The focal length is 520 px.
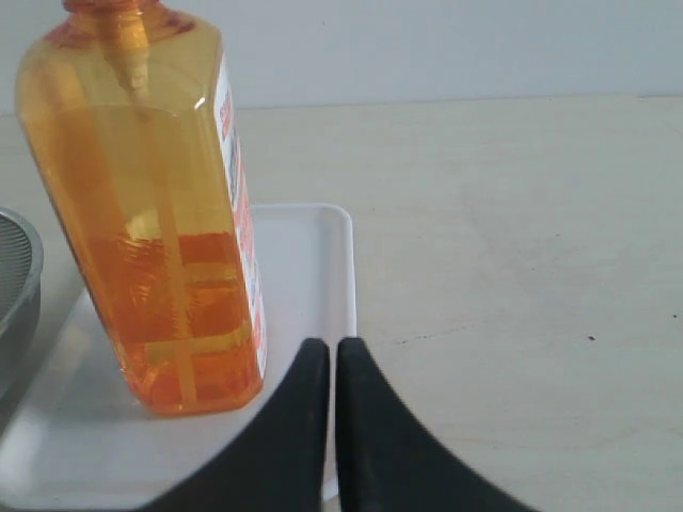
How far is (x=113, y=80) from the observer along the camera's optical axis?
198 millimetres

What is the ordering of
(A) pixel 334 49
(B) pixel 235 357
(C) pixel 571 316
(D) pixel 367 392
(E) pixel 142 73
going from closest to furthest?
1. (D) pixel 367 392
2. (E) pixel 142 73
3. (B) pixel 235 357
4. (C) pixel 571 316
5. (A) pixel 334 49

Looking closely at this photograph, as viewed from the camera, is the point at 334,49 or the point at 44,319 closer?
the point at 44,319

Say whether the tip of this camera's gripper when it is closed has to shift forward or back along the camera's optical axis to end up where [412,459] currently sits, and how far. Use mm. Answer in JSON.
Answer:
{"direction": "back", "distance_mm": 49}

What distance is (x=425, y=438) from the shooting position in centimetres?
7.8

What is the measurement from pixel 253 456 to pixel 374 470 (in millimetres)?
16

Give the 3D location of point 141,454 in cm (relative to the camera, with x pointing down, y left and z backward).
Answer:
(12.2, 10.9, -29.3)

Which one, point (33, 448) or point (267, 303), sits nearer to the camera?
point (33, 448)

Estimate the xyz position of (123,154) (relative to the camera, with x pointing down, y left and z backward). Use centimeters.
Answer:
(-3.1, 8.4, -20.7)

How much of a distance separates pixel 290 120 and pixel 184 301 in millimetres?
429

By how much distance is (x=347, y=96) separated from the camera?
2.210 ft

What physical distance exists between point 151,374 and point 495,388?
7.87 inches

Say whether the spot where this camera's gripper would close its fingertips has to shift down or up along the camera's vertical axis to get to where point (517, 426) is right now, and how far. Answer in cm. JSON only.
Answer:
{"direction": "down", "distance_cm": 7.7}

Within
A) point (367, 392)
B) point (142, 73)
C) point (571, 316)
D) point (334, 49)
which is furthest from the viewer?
point (334, 49)

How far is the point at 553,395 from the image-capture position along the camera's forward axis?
1.033 feet

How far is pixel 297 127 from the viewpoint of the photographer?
0.630 metres

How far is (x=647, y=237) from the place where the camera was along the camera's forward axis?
43.5cm

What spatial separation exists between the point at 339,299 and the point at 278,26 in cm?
38.1

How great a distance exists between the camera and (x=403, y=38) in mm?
630

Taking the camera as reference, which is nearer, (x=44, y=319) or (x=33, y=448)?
(x=33, y=448)

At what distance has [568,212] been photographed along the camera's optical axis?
468mm

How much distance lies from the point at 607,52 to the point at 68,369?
0.657m

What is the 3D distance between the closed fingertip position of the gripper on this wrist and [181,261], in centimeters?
14.3

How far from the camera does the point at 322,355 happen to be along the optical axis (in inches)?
4.15

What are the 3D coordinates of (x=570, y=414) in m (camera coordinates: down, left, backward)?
(0.104, -0.133, -0.305)

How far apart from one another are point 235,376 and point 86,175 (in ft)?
0.463

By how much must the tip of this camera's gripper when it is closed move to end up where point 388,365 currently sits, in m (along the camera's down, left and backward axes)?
(0.052, -0.032, -0.216)
